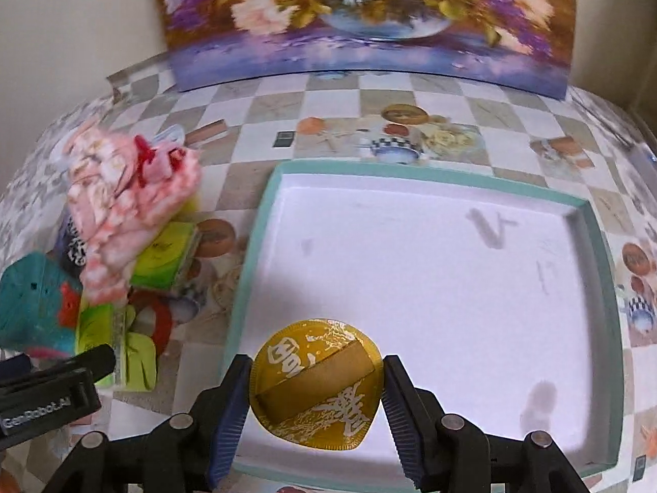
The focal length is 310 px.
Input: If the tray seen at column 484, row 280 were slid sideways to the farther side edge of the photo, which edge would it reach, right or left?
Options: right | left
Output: left
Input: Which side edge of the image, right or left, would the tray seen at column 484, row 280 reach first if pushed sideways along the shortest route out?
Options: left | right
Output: right
